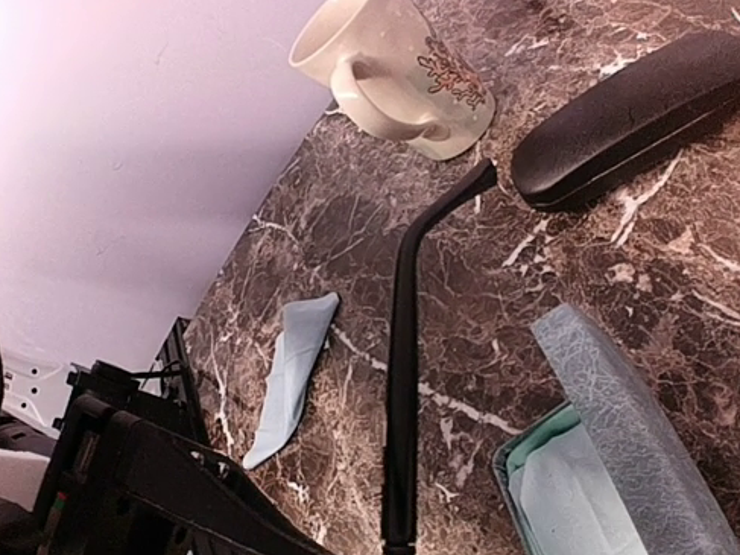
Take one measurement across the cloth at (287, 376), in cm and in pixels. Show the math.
Physical size ≈ 14.4 cm
Opposite edges: (258, 465), (312, 300)
Size in pixels = √((312 - 258)² + (465 - 300)²) = 174 px
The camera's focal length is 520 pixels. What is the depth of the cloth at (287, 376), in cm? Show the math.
Distance from the camera = focal length × physical size / size in pixels = 520 × 14.4 / 174 = 43.0 cm
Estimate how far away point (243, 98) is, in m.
0.587
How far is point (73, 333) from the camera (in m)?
0.691
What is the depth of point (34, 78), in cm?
46.2
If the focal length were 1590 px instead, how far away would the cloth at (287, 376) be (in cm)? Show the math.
Distance from the camera = focal length × physical size / size in pixels = 1590 × 14.4 / 174 = 131.6 cm
